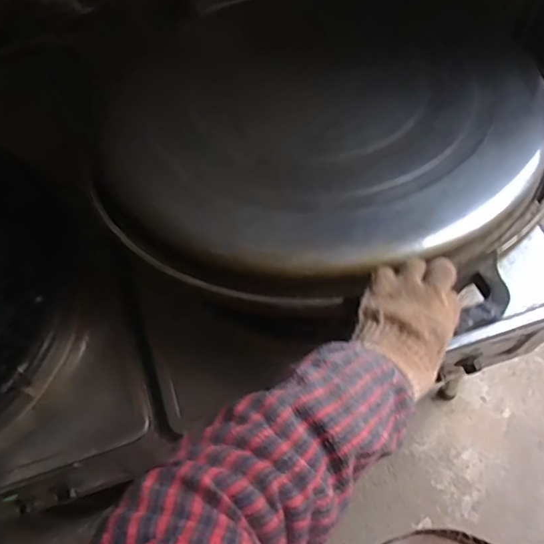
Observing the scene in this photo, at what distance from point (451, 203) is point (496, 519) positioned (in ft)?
3.238

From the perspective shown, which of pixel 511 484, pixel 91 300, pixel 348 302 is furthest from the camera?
pixel 511 484

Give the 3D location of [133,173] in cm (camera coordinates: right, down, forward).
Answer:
(-16.5, -11.6, 63.1)

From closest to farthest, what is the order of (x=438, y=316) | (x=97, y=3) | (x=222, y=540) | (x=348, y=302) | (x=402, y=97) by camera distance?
(x=222, y=540), (x=438, y=316), (x=348, y=302), (x=402, y=97), (x=97, y=3)

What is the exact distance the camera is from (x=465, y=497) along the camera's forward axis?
123.3 centimetres

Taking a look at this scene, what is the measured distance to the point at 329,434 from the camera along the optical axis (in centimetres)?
34.8

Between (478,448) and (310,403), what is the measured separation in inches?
43.95

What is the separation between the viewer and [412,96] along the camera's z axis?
0.658 m

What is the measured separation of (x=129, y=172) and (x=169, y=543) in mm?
482

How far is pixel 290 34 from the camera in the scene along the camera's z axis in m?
1.060

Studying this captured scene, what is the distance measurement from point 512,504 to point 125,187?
116.9cm

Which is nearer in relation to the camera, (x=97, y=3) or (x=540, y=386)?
(x=97, y=3)

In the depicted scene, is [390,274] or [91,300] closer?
[390,274]

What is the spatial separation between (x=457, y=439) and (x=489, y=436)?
0.270 ft

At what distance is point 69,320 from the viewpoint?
742 millimetres

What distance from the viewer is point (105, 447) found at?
0.687 meters

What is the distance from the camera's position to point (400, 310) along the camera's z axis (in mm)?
455

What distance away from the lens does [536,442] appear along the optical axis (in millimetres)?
1294

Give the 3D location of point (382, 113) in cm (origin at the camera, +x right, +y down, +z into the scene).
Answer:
(13.5, -19.3, 64.1)

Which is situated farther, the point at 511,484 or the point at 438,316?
the point at 511,484

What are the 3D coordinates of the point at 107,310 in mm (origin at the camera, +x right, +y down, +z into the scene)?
(-237, 55, 755)

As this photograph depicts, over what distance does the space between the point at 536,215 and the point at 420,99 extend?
0.666 ft

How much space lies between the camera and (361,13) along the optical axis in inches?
38.10
